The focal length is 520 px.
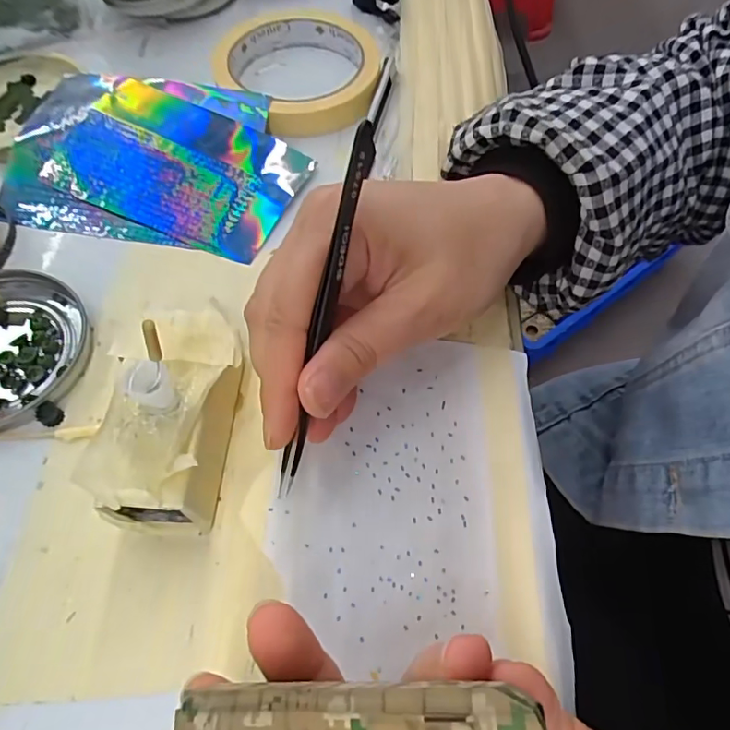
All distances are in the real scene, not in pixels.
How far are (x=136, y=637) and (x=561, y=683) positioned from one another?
15.1 centimetres

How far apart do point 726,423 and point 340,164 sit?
236 millimetres

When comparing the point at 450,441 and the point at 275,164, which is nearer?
the point at 450,441

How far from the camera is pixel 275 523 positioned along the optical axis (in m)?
0.203

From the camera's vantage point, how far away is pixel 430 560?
192 mm

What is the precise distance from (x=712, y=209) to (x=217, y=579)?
0.311m

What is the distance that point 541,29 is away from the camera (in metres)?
1.812

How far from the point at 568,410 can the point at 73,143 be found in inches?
13.99

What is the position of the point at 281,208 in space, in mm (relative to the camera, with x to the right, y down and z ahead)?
(-42, -80, 283)

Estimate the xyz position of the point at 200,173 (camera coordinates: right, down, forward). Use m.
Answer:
(-0.084, -0.099, 0.292)

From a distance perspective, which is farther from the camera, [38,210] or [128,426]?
[38,210]

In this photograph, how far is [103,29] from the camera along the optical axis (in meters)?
0.370

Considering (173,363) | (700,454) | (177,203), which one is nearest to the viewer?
(173,363)

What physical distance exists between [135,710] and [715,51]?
39.6 centimetres

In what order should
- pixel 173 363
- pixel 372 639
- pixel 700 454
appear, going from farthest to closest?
1. pixel 700 454
2. pixel 173 363
3. pixel 372 639

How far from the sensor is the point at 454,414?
0.728 feet

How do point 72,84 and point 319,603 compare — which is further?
point 72,84

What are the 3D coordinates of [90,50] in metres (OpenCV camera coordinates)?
(-0.172, -0.199, 0.365)

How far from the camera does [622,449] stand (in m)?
0.290

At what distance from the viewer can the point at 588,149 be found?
20.6 centimetres

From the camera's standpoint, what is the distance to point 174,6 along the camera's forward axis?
361 mm

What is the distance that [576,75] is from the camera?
252 mm

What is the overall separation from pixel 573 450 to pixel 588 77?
234mm
